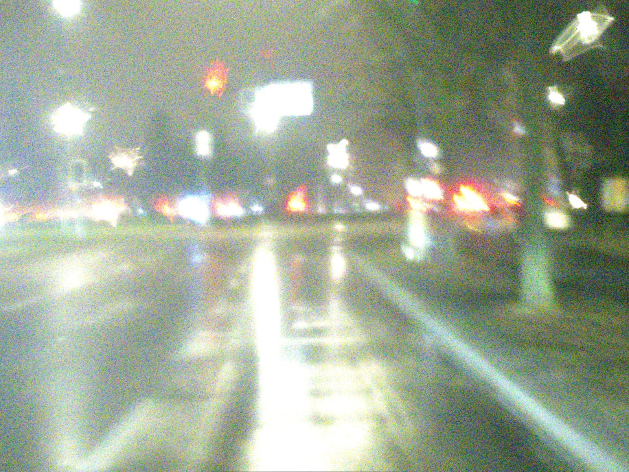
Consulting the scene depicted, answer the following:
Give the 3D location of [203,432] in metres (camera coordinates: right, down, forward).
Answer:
(-0.79, 1.38, 9.55)

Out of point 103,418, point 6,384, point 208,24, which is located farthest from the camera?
point 208,24

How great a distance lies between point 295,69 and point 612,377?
1684 inches

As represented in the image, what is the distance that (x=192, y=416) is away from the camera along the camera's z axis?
10.5m

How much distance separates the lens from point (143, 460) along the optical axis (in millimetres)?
8774

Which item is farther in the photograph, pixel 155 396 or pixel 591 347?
pixel 591 347

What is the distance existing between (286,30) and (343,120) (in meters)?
4.22

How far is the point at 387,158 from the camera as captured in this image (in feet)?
176

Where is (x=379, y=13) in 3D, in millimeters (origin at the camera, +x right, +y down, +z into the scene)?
(1381, -4725, 28797)

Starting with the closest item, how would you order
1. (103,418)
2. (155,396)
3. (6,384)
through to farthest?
(103,418)
(155,396)
(6,384)

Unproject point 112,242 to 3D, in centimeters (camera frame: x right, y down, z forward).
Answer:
(-812, 25, 5400)

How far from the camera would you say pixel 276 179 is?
177ft

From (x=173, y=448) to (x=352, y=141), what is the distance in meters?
45.1

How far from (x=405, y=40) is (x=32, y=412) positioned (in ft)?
63.0

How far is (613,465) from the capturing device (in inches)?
314

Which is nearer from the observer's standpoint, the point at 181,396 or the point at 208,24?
the point at 181,396

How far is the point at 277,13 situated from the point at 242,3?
4.69 ft

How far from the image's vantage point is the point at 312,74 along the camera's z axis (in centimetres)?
5373

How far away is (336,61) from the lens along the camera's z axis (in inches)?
2111

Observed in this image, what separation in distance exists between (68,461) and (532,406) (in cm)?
388

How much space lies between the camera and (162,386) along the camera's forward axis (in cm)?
1221

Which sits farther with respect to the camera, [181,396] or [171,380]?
[171,380]

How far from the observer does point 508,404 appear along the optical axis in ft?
37.6
